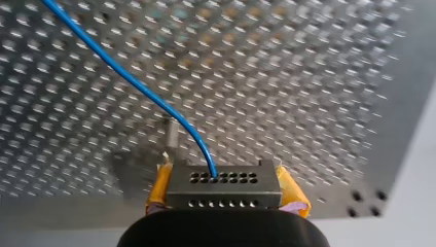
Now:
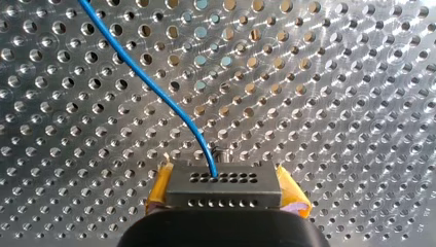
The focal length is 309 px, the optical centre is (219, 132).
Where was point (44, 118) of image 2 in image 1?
[12, 100]
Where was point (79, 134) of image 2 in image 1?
[45, 111]
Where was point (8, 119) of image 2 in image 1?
out of view
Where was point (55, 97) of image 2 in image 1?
[17, 81]
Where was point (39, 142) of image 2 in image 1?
[13, 119]
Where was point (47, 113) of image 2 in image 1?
[14, 95]
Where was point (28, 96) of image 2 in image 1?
out of view
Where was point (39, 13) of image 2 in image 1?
out of view
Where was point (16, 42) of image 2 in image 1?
out of view
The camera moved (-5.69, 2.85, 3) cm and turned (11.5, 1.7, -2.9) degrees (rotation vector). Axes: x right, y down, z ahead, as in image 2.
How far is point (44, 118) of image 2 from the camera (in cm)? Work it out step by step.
In image 1: (12, 100)
Lens distortion: small
Without the rotation = (12, 100) rotated by (-11.5, -1.7, 2.9) degrees = (0, 151)
Disparity in x = 0 - 44 = -44 px
Pixels from centre = 0 - 219 = -219 px
Depth = (focal length · move right - pixels from centre · move ahead) / disparity = (309 · (-5.69) - (-219) · 3) / (-44) = (-1758.21 - (-657)) / (-44) = -1101.21 / (-44) = 25.0 cm
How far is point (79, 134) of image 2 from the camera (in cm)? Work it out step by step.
In image 1: (45, 111)
Lens distortion: small
Without the rotation = (45, 111) rotated by (-11.5, -1.7, 2.9) degrees = (32, 164)
Disparity in x = 32 - 79 = -47 px
Pixels from centre = 32 - 219 = -187 px
Depth = (focal length · move right - pixels from centre · move ahead) / disparity = (309 · (-5.69) - (-187) · 3) / (-47) = (-1758.21 - (-561)) / (-47) = -1197.21 / (-47) = 25.5 cm
